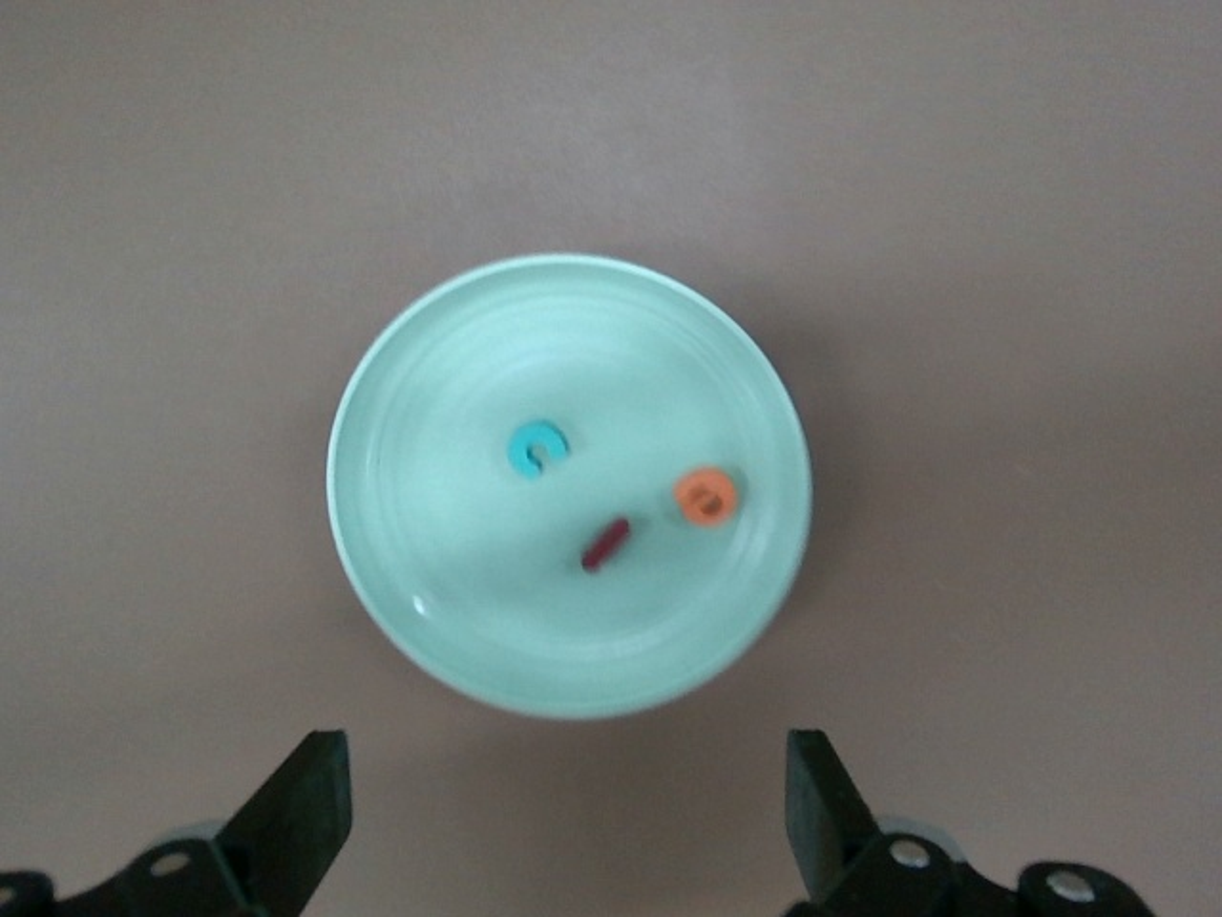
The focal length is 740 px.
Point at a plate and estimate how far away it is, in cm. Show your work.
Position in the image: (468, 516)
Edges: (327, 486), (810, 486)
Apparent span = 810 - 327 = 483 px
Physical span ≈ 19.6 cm
Depth = focal length × physical span / apparent span = 740 × 19.6 / 483 = 30.0 cm
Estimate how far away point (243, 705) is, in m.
0.355
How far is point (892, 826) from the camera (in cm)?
36.6
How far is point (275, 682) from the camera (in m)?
0.352
